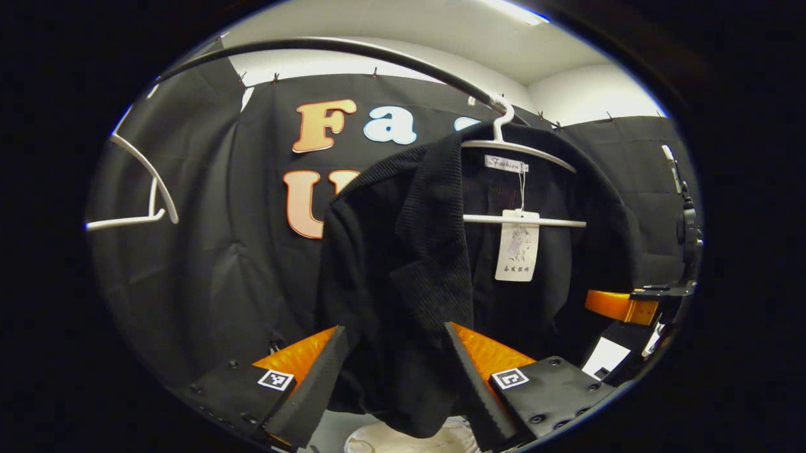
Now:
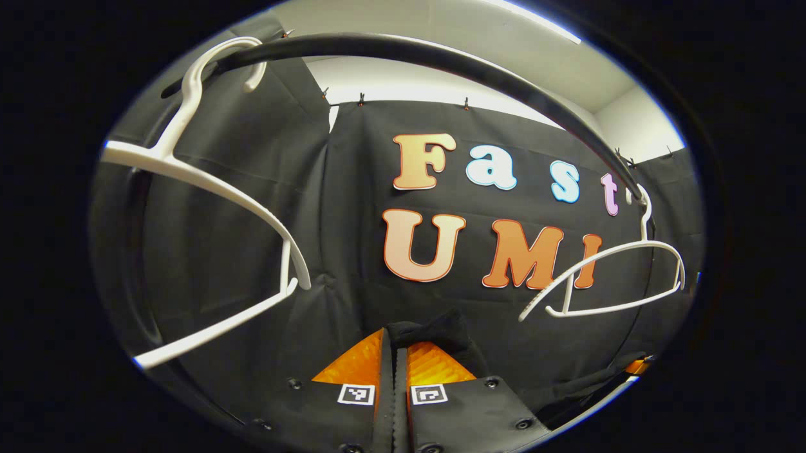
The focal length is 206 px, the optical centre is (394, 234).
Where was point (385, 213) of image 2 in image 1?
[286, 176]
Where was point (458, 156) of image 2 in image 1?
[357, 118]
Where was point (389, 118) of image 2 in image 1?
[297, 92]
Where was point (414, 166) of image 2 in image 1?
[313, 131]
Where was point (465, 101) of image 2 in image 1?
[374, 71]
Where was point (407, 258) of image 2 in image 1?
[309, 217]
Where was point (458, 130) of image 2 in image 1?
[361, 96]
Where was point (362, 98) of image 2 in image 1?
[276, 77]
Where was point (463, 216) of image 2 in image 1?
[358, 170]
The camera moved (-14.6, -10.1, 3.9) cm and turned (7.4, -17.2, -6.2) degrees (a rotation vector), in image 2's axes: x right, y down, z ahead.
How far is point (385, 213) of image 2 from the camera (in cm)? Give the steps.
Match in image 1: (286, 176)
Lens distortion: too large to triangulate
Depth ≈ 83.1 cm
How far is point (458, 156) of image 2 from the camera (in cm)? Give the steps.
Match in image 1: (357, 118)
Lens distortion: too large to triangulate
Depth ≈ 83.2 cm
